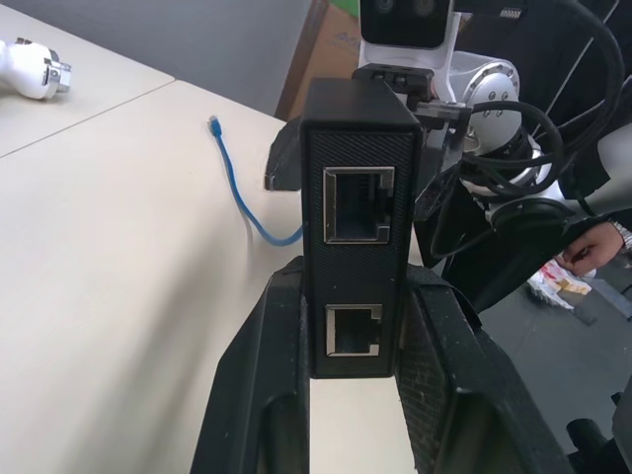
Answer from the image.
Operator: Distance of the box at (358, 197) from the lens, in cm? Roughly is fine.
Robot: 7 cm
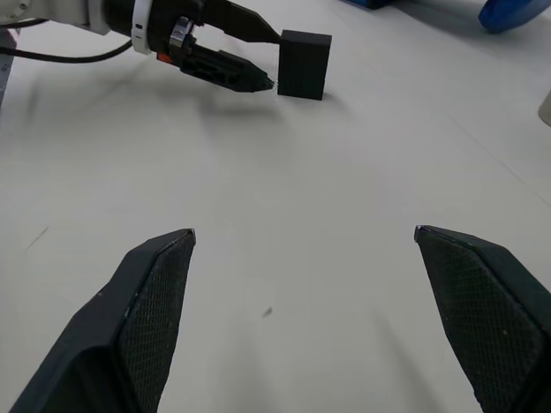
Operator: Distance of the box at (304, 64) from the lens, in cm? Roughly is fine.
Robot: 31 cm
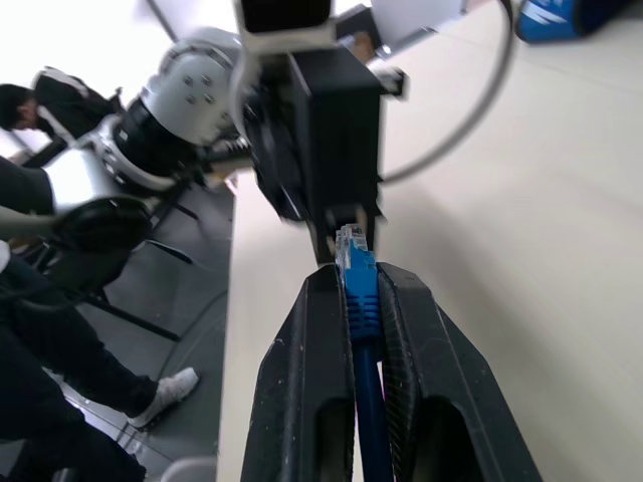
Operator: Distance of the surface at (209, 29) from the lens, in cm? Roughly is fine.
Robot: 25 cm
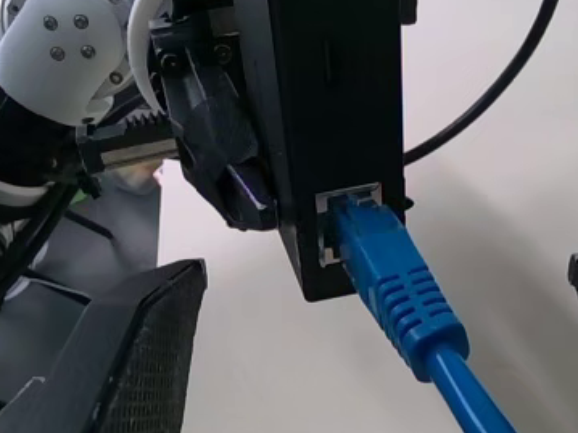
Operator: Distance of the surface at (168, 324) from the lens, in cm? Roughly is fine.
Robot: 8 cm
